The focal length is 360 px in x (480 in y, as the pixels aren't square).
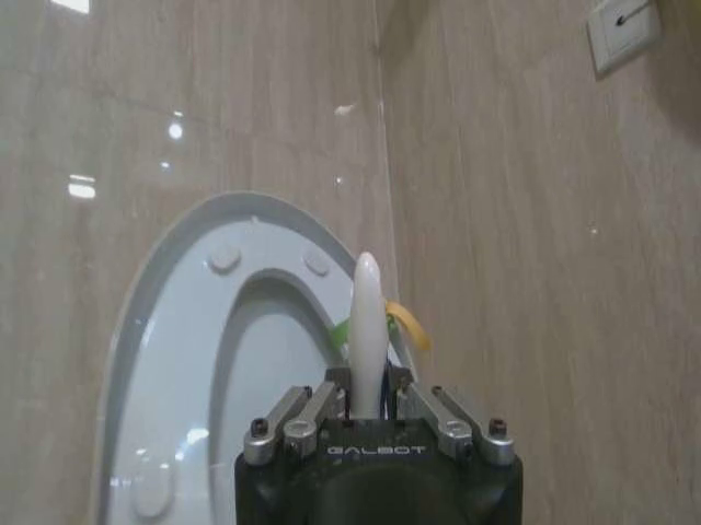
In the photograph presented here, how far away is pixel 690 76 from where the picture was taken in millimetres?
495

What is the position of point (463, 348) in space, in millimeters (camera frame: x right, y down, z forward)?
(249, 146, 790)

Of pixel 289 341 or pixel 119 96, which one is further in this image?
pixel 119 96

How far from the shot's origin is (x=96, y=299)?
57.3 centimetres

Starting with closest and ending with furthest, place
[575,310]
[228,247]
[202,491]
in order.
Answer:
[202,491] → [228,247] → [575,310]

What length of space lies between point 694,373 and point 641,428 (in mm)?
92

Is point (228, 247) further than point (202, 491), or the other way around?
point (228, 247)

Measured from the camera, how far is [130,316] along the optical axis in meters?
0.378

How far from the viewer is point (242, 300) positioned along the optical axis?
463 mm

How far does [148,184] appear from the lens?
664 mm

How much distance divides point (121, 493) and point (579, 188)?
709 mm

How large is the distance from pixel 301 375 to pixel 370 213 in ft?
1.729

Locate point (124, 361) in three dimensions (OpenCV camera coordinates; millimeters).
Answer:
(-235, 77, 356)

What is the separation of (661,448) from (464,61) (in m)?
0.679

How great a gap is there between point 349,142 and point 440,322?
1.425 ft

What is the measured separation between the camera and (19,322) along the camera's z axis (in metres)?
0.513

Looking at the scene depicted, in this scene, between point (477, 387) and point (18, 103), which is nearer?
point (18, 103)

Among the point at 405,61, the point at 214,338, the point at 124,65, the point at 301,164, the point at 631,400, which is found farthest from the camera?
the point at 405,61

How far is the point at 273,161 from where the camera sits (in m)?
0.823

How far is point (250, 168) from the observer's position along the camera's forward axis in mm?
788

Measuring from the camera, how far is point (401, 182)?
0.997 metres

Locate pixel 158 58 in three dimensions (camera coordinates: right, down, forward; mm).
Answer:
(-400, -313, 715)

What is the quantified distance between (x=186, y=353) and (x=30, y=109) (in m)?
0.490
